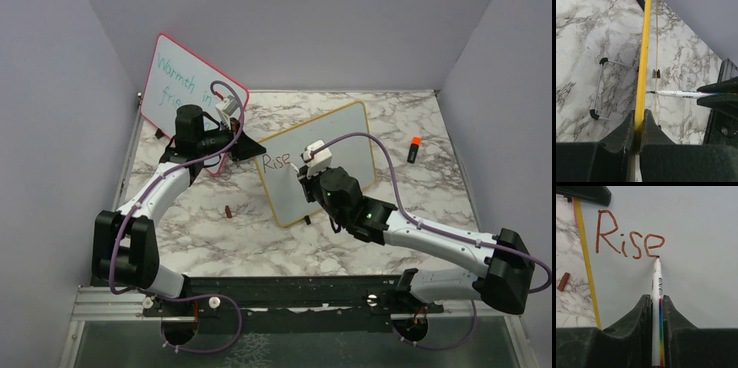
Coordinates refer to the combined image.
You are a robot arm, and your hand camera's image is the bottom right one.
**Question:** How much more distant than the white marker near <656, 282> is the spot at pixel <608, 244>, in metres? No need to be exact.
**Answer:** About 0.04 metres

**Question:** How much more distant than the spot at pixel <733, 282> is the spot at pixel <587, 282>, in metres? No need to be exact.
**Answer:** About 0.17 metres

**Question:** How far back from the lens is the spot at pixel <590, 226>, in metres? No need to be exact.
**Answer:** About 0.19 metres

